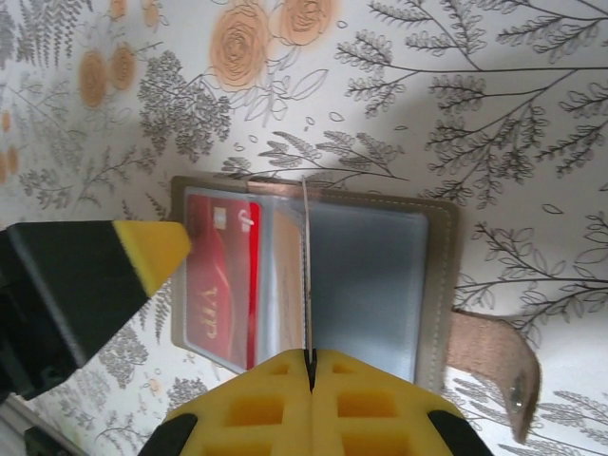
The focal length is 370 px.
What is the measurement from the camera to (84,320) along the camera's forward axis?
0.14 metres

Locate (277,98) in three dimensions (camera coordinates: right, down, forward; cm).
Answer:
(-1.4, -6.1, 17.3)

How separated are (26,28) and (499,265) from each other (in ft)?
1.34

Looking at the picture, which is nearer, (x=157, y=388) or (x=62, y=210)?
(x=157, y=388)

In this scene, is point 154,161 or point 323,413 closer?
point 323,413

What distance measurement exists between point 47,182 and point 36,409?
26.0 cm

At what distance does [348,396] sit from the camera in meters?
0.07

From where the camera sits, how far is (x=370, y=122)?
149 millimetres

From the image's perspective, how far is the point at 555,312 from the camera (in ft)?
0.39

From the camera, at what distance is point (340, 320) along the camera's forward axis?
0.16 meters

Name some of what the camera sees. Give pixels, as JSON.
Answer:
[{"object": "thin edge-on sheet", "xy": [306, 266]}]

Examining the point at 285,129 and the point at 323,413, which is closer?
the point at 323,413

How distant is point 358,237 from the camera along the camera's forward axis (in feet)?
0.48

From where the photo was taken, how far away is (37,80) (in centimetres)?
31.6

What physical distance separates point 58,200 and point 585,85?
36.4 cm

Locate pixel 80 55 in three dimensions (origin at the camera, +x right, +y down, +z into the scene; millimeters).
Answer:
(-168, -127, 271)

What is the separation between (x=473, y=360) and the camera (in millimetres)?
134

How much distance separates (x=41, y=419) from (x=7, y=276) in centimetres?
36.8
